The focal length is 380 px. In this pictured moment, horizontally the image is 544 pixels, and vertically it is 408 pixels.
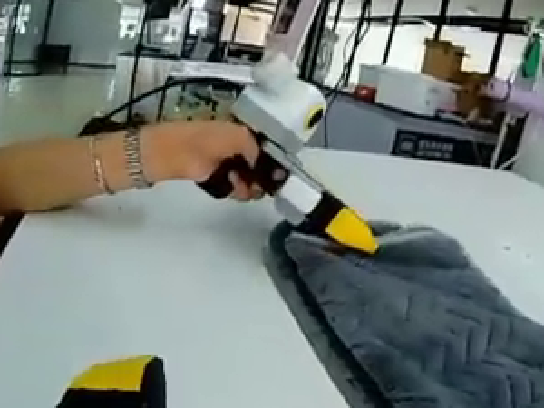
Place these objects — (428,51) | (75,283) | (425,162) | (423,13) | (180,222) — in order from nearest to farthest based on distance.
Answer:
(75,283), (180,222), (425,162), (428,51), (423,13)

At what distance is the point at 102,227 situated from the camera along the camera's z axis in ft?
1.183

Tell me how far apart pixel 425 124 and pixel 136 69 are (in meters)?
2.443

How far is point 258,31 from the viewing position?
5.338 metres

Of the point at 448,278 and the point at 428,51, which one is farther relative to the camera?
the point at 428,51

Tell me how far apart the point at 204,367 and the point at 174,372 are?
0.064 ft

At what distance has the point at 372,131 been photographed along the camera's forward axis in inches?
90.18

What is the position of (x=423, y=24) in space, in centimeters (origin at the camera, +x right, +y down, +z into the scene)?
(180.3, -227.8, 414.4)

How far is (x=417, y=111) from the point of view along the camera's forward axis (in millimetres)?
2116

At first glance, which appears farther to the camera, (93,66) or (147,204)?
(93,66)

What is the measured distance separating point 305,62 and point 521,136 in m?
2.170

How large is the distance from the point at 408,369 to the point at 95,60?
6488mm

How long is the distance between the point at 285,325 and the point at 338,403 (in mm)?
79

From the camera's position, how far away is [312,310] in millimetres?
295

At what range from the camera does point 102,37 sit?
17.552 ft

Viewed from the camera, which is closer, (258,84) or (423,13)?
(258,84)

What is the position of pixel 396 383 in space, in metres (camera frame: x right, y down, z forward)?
(0.065, 0.104, 0.194)

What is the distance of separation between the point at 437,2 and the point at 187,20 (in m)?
3.735

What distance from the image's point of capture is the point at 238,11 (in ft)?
17.526

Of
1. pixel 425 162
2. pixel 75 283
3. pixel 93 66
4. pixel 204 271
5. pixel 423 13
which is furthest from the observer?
pixel 93 66

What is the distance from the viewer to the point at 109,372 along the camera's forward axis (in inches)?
3.62

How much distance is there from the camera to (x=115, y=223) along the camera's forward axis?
0.372 meters

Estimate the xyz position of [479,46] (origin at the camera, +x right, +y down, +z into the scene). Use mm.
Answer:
(2095, -1673, 3312)
